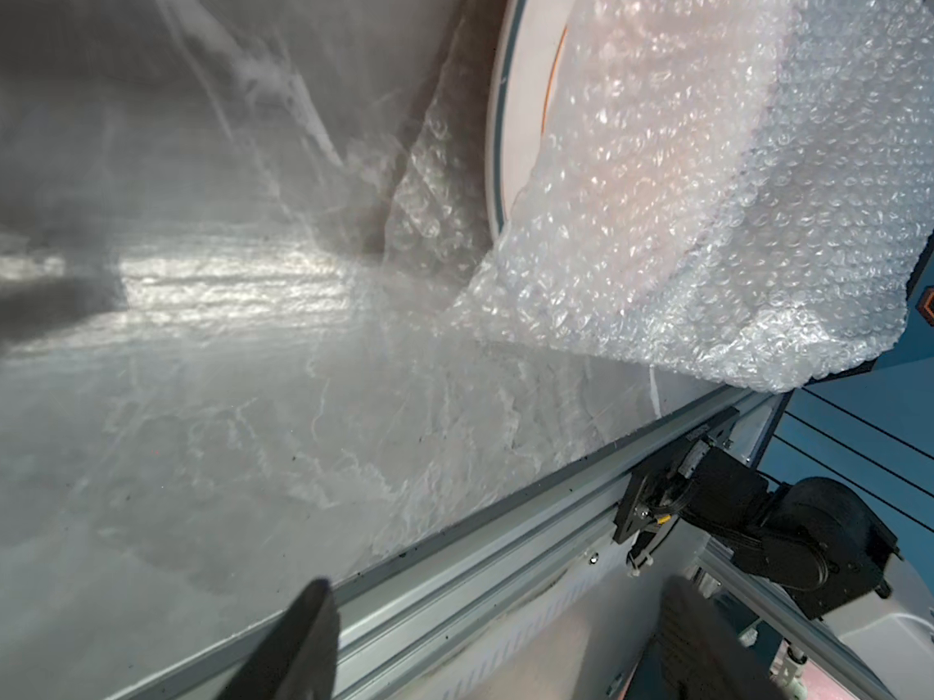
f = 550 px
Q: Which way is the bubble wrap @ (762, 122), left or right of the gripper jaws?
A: Right.
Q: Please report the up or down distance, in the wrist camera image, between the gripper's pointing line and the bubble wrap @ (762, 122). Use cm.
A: 4.4 cm up.
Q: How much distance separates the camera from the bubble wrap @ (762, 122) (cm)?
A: 23.6 cm.
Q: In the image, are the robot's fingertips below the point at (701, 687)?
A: No.
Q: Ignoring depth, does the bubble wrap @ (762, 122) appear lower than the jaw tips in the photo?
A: No.
